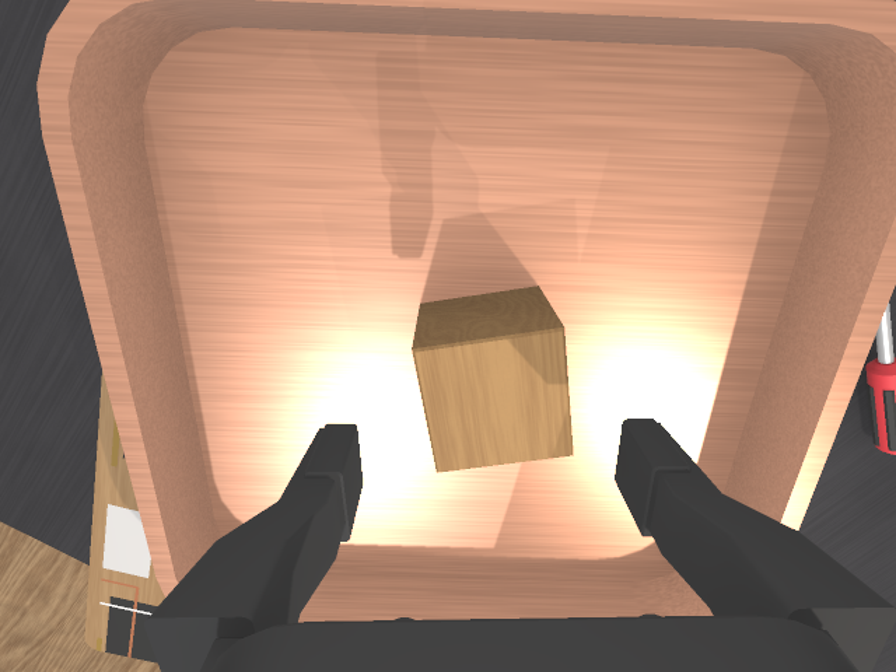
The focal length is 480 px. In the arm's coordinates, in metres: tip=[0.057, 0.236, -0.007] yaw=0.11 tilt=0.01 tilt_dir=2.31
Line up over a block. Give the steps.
Block: pixel (493, 380)
Spot straight below the gripper: (483, 408)
Offset right in the image ≈ 0.003 m
Offset up in the image ≈ 0.011 m
Image right, in the arm's axes = (cos(yaw), sin(yaw)) = (cos(0.11), sin(0.11)) = (0.994, 0.110)
Image up, in the arm's axes = (-sin(yaw), cos(yaw)) = (-0.110, 0.994)
Move = offset right × image right + offset up × image up = 0.003 × (0.994, 0.110) + 0.011 × (-0.110, 0.994) = (0.002, 0.011) m
Target = tip + move = (0.057, 0.236) + (0.002, 0.011) = (0.059, 0.247) m
Length of the move = √(0.002² + 0.011²) = 0.011 m
Lined up to begin with (within 0.02 m)? 0.011 < 0.02, so yes
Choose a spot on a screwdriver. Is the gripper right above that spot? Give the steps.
Screwdriver: pixel (882, 389)
Spot straight below the gripper: (483, 408)
Offset right in the image ≈ 0.162 m
Offset up in the image ≈ -0.017 m (as if seen from straight overhead; perspective puts the point's pixel above the landing spot)
Image right, in the arm's axes = (cos(yaw), sin(yaw)) = (cos(0.11), sin(0.11)) = (0.994, 0.110)
Image up, in the arm's axes = (-sin(yaw), cos(yaw)) = (-0.110, 0.994)
Move = offset right × image right + offset up × image up = 0.162 × (0.994, 0.110) + (-0.017) × (-0.110, 0.994) = (0.163, 0.001) m
Target = tip + move = (0.057, 0.236) + (0.163, 0.001) = (0.220, 0.237) m
Length of the move = √(0.163² + 0.001²) = 0.163 m
Lined up (within 0.02 m)? 0.163 ≥ 0.02, so no
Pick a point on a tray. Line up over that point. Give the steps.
Tray: pixel (459, 177)
Spot straight below the gripper: (483, 408)
Offset right in the image ≈ -0.006 m
Offset up in the image ≈ 0.066 m
Image right, in the arm's axes = (cos(yaw), sin(yaw)) = (cos(0.11), sin(0.11)) = (0.994, 0.110)
Image up, in the arm's axes = (-sin(yaw), cos(yaw)) = (-0.110, 0.994)
Move = offset right × image right + offset up × image up = -0.006 × (0.994, 0.110) + 0.066 × (-0.110, 0.994) = (-0.013, 0.065) m
Target = tip + move = (0.057, 0.236) + (-0.013, 0.065) = (0.044, 0.301) m
Length of the move = √((-0.013)² + 0.065²) = 0.066 m
Lined up to begin with (within 0.02 m)? 0.066 ≥ 0.02, so no
